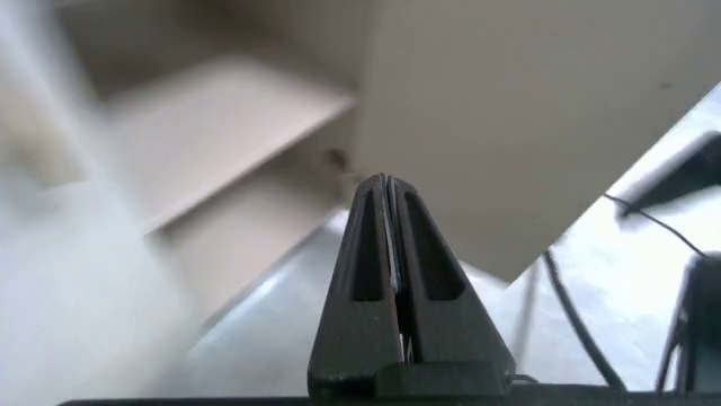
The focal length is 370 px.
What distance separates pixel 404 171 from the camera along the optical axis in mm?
655

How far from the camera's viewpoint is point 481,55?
0.449 meters

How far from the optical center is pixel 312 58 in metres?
0.622

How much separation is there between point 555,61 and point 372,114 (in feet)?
0.948

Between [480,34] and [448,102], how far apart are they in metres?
0.102

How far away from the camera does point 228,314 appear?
723 millimetres

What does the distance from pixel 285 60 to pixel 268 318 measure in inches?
19.22

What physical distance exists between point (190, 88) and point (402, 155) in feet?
1.145

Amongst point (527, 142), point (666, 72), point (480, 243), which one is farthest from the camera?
point (480, 243)

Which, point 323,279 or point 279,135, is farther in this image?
point 323,279

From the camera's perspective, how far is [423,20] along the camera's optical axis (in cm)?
46.6

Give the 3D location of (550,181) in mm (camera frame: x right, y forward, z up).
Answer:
(273, 506, 42)

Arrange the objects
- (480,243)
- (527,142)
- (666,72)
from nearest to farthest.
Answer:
(666,72) → (527,142) → (480,243)

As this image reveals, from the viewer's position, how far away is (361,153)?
0.693 metres

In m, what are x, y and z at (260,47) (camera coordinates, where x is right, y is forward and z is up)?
(-0.162, 0.630, 0.281)

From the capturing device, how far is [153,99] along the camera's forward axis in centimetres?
51.4

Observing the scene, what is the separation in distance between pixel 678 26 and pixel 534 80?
13.4 cm

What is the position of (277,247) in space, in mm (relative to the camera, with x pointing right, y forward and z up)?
(-156, 741, -74)

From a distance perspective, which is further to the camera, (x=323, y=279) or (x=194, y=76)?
(x=323, y=279)

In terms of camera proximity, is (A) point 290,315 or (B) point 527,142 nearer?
(B) point 527,142

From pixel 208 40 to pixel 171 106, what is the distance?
0.175 m

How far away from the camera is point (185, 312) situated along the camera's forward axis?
58.8 centimetres

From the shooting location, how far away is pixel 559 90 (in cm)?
42.2
